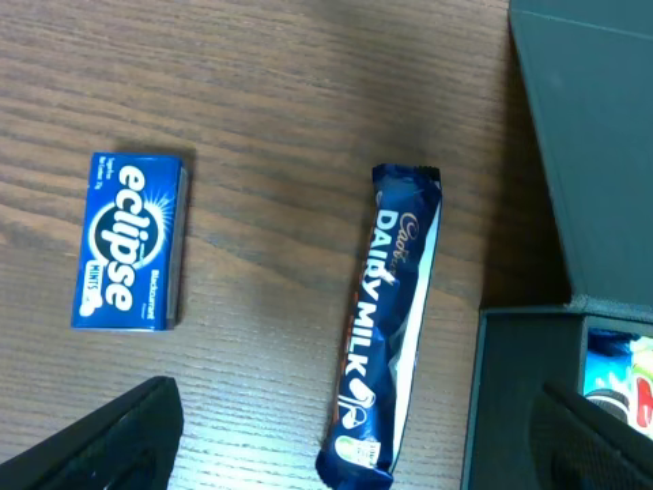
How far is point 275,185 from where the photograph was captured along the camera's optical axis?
221mm

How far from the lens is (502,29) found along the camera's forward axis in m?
0.238

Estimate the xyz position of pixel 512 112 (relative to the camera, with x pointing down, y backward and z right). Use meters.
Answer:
(-0.071, -0.231, 0.100)

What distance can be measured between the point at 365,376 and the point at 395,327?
0.024 meters

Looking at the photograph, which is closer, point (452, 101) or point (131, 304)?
point (131, 304)

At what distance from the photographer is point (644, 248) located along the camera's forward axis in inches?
6.00

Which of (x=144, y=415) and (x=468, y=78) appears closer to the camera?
(x=144, y=415)

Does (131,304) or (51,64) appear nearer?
(131,304)

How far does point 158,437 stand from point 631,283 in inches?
5.86

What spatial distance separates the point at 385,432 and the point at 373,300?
0.181 feet

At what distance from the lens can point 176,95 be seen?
0.741ft

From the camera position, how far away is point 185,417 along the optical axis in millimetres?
205

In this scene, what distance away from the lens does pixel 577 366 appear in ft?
0.447

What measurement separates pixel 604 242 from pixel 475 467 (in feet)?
0.386

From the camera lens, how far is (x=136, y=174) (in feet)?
0.646

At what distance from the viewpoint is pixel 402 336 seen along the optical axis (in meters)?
0.192

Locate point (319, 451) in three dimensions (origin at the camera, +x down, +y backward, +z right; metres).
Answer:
(0.096, -0.205, -0.003)
